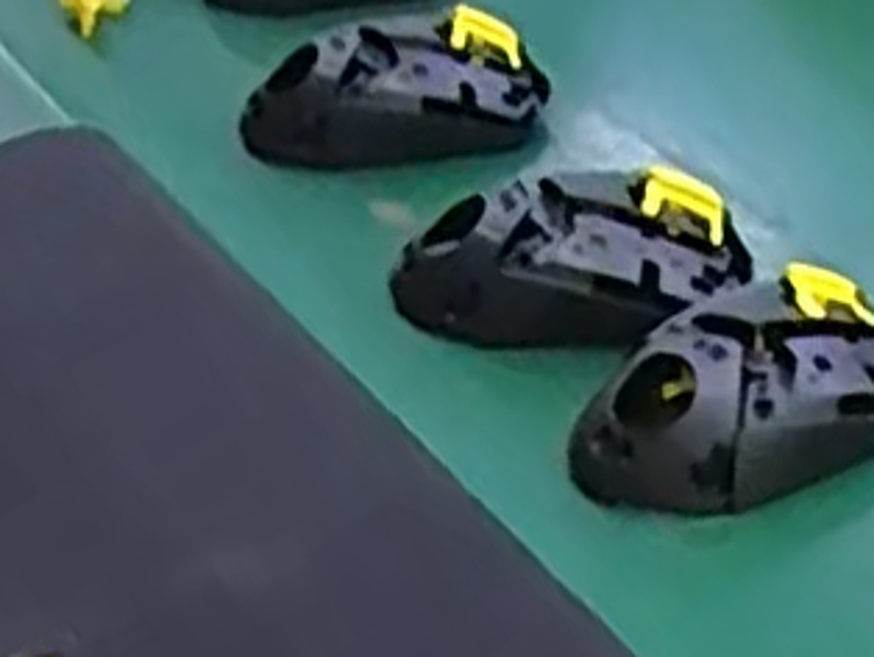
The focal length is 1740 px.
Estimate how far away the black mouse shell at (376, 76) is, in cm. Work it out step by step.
Edge pixels: (237, 124), (551, 85)
Physical span ~ 12.3 cm
Apparent span = sqrt((551 - 237)**2 + (124 - 85)**2) = 316 px
Distance from the camera = focal length * physical span / apparent span = 1740 * 12.3 / 316 = 67.7 cm
